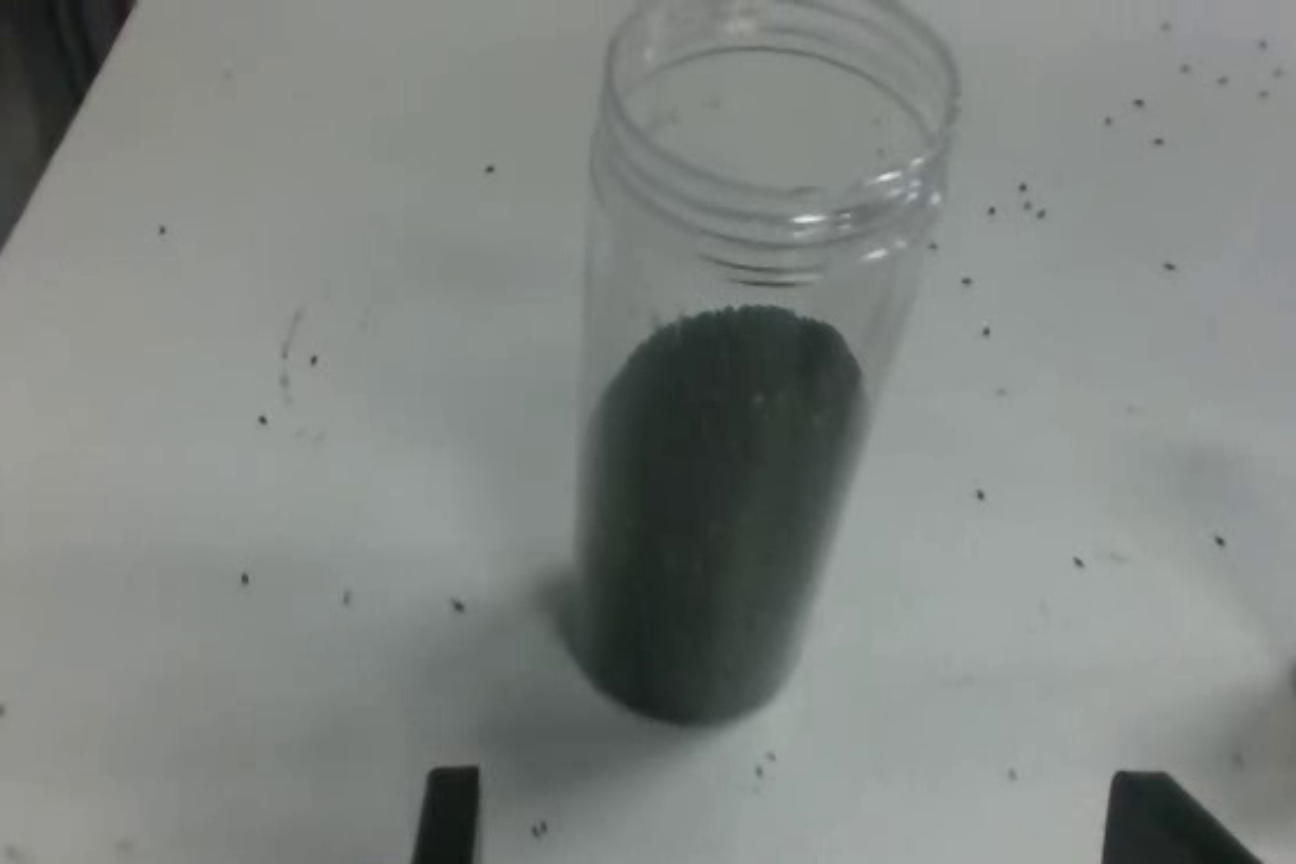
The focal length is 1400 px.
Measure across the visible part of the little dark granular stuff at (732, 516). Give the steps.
Actual span ≈ 5.9 cm
Edges: (584, 470), (826, 546)
Span in pixels = √((826 - 584)² + (546 - 470)²) = 254 px
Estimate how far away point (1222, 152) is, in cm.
50.7
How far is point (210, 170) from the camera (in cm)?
49.5
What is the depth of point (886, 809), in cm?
35.9
